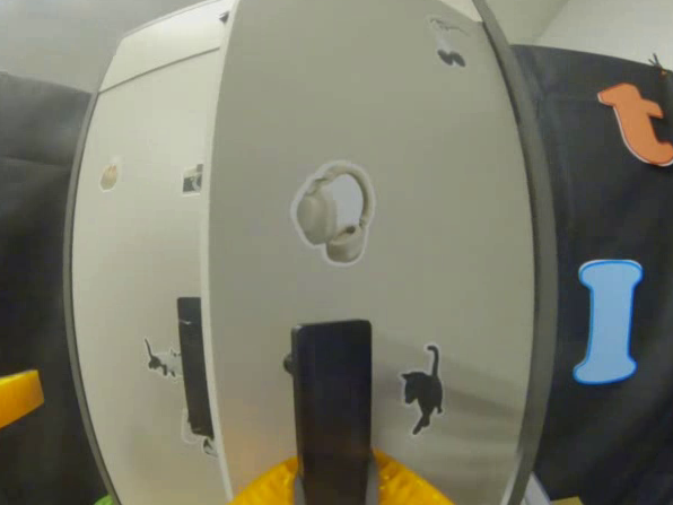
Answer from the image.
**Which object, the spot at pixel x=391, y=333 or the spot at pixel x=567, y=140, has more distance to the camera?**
The spot at pixel x=567, y=140 lies farther out.

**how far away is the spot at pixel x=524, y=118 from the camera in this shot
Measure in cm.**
20 centimetres or so.

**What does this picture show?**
A robot's or hand-held gripper's yellow fingers are near the black handle of a pale, sticker-covered cabinet door.

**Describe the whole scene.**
A pale cabinet-like unit with dark edges and black handles fills the middle of the view, with several stickers on its front. Black cloth hangs on both sides, and an orange letter and a blue letter are on the cloth at the right. Yellow gripper parts show at the bottom, near one of the handles.

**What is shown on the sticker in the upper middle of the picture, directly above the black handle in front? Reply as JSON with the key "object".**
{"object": "headphones"}

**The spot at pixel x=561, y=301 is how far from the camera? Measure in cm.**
65 centimetres from the camera.

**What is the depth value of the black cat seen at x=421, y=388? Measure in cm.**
It's roughly 16 centimetres from the lens.

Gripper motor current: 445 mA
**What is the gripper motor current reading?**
445 mA

